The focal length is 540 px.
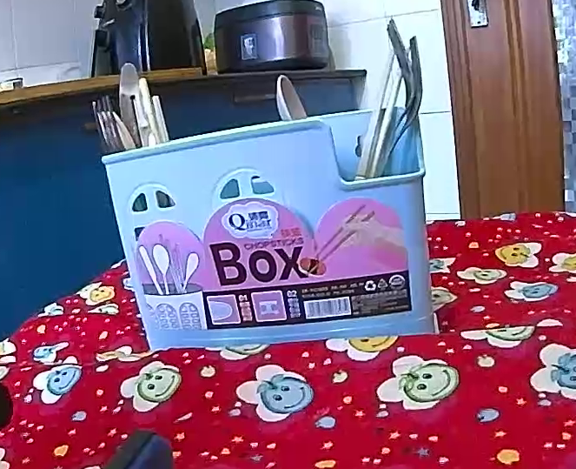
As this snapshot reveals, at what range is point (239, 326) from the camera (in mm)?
318

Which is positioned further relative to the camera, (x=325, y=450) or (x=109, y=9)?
(x=109, y=9)

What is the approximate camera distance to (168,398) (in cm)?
27.4

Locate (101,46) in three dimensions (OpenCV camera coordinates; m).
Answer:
(-0.439, -0.427, 1.119)

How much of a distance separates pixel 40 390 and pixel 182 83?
76.7cm

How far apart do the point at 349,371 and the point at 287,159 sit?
0.383ft

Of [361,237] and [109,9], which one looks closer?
[361,237]

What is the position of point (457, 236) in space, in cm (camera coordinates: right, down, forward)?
(15.6, 0.1, 47.6)

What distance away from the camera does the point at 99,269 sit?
2.736 ft

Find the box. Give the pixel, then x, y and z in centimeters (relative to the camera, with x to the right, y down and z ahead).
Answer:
[272, 235], at (-0.9, 0.0, 29.5)

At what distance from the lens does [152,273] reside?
1.064ft

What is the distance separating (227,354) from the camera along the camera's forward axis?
300mm

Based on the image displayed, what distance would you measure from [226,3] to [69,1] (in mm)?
621

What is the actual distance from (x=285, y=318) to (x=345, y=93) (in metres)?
1.29

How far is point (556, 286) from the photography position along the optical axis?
347 millimetres

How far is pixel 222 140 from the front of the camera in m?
0.29

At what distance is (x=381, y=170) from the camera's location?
32.3 cm

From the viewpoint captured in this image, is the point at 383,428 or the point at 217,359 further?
the point at 217,359
